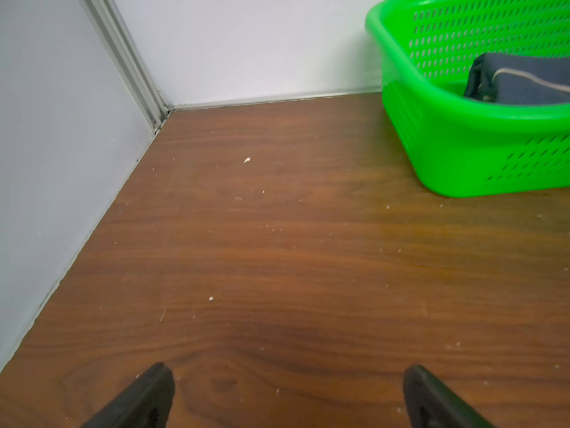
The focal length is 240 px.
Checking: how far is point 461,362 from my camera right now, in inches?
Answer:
5.9 in
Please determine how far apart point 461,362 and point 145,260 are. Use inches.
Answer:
10.6 in
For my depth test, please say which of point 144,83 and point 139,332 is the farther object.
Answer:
point 144,83
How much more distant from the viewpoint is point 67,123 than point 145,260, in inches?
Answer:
2.7 in
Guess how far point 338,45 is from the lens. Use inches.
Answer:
15.0 in
